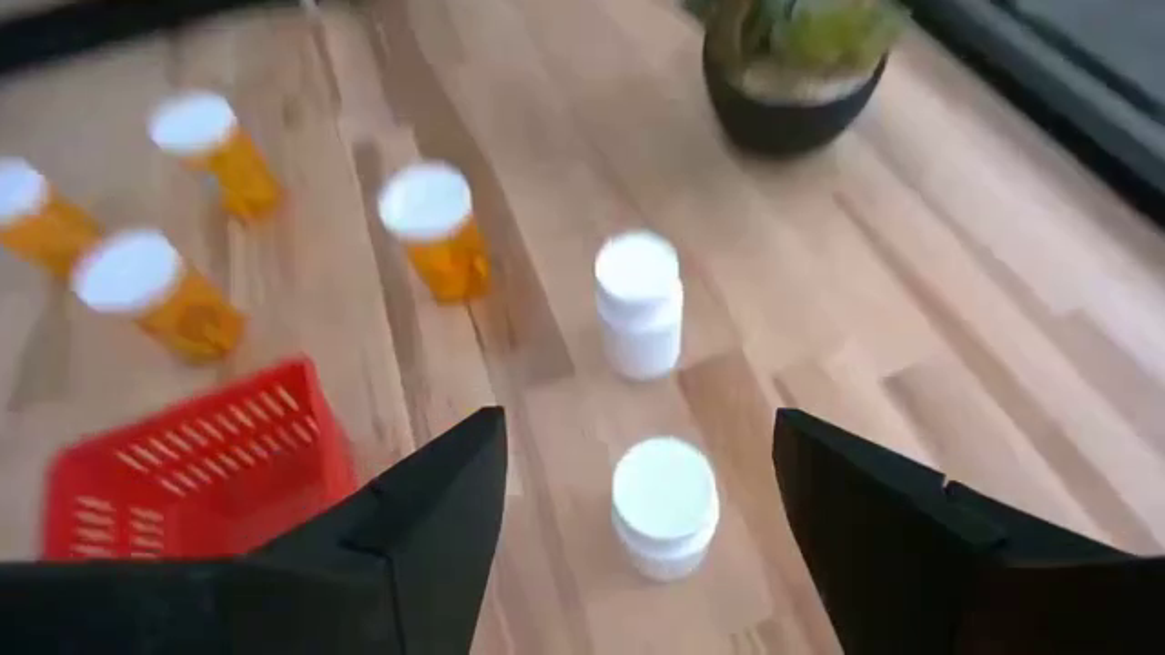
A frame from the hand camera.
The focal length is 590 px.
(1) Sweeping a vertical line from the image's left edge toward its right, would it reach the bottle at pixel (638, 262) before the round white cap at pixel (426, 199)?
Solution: No
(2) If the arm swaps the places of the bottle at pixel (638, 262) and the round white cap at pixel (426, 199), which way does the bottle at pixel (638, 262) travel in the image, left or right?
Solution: Left
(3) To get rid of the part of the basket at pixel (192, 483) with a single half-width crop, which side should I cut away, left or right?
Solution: Left
